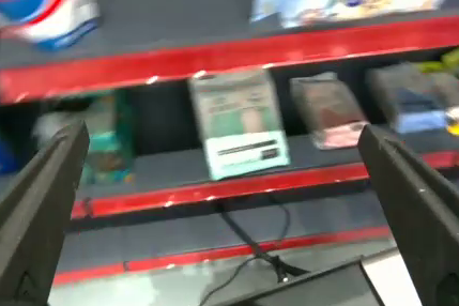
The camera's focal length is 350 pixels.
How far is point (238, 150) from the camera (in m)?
0.764
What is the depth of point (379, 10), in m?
0.422
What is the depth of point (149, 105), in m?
0.891
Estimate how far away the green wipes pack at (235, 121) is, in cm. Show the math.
True size ~ 18.1 cm
Edges: (199, 130), (278, 112)
Size in the image = sqrt((278 - 199)**2 + (130 - 112)**2) = 81 px
Distance = focal length * true size / size in the image = 350 * 18.1 / 81 = 78.2 cm
